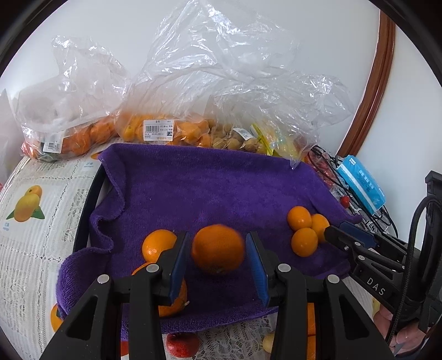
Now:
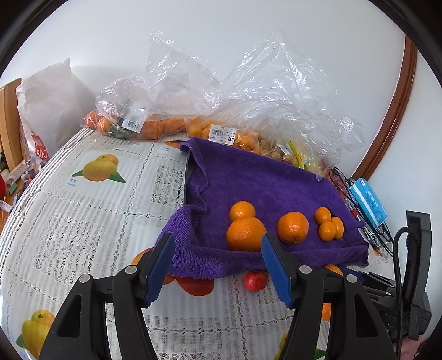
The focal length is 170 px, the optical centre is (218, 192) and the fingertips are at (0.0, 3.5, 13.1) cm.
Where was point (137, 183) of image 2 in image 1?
[53, 217]
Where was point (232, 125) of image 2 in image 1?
[168, 116]
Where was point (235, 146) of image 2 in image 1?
[173, 142]
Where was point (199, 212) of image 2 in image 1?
[104, 253]
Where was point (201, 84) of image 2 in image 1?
[103, 76]
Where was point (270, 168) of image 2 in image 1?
[222, 163]
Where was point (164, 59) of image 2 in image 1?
[65, 62]
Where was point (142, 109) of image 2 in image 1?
[59, 124]
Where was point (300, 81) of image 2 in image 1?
[226, 29]
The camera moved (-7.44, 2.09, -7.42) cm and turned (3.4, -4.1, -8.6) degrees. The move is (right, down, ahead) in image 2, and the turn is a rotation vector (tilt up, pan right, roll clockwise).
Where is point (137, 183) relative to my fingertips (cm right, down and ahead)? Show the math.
In image 1: (53, 217)
Lens distortion: too large to triangulate
Depth by eye ≈ 21.0 cm
Right of the camera ≈ -10.9 cm
Down from the camera ≈ -1.2 cm
From the fingertips = (right, down, depth) − fingertips = (-10.9, -1.2, 21.0) − (0.0, 3.5, 13.1) = (-10.9, -4.7, 7.9) cm
Between the fingers? no
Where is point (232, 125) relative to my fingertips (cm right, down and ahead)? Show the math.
In image 1: (168, 116)
Lens distortion: too large to triangulate
Depth by eye ≈ 33.4 cm
Right of the camera ≈ 3.0 cm
Down from the camera ≈ -13.7 cm
From the fingertips = (right, down, depth) − fingertips = (3.0, -13.7, 33.4) − (0.0, 3.5, 13.1) = (3.0, -17.2, 20.3) cm
Between the fingers? no
